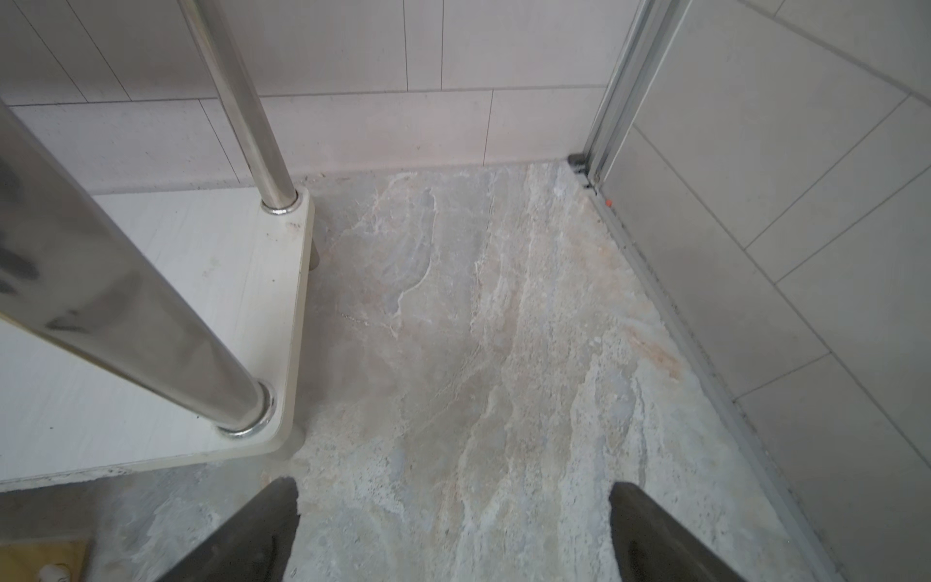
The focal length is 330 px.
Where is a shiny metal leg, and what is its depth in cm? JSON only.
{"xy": [201, 25], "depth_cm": 16.7}
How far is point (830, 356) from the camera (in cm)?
23.7
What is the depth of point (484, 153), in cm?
43.1
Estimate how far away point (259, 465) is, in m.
0.223
